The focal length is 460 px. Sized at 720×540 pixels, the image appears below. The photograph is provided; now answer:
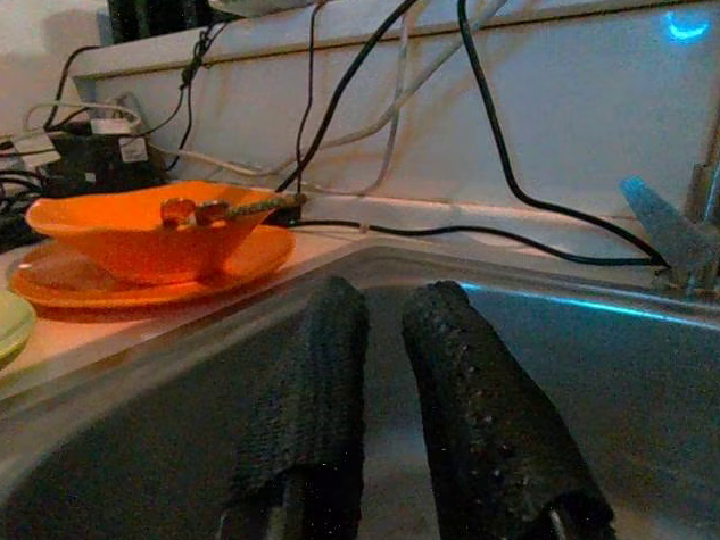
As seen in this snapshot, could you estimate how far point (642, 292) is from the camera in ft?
1.039

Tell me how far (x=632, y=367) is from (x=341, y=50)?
0.381 metres

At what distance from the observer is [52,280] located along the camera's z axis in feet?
1.143

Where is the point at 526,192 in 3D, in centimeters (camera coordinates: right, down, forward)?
(14.5, -6.8, 40.0)

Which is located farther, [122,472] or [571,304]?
[571,304]

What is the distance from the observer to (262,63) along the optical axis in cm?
52.6

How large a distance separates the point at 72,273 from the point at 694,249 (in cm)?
44.5

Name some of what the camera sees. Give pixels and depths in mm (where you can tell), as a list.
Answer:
- orange bowl [145, 231]
- orange plate [149, 276]: 339 mm

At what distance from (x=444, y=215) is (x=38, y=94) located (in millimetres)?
682

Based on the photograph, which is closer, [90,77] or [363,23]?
[363,23]

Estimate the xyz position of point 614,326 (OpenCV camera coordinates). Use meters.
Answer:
(0.170, 0.038, 0.306)

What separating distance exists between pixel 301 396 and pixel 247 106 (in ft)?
1.826

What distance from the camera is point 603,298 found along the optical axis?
1.039 ft

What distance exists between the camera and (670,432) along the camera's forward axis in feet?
0.988

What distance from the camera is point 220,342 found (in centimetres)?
28.3

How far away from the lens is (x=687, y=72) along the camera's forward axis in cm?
31.4

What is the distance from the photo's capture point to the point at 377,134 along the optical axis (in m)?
0.464

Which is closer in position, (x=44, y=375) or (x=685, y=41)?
(x=44, y=375)
